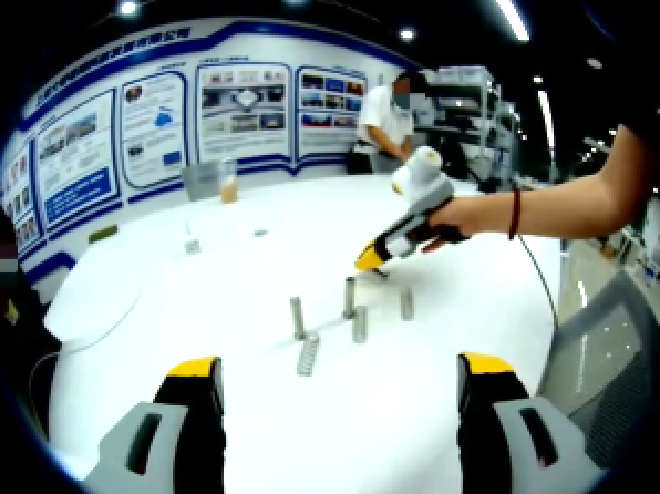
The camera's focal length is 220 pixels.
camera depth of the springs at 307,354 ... 8.8 inches
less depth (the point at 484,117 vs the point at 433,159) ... the point at 433,159
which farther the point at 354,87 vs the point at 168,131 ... the point at 354,87
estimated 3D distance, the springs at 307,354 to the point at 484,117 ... 93.1 inches
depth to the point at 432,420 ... 5.7 inches
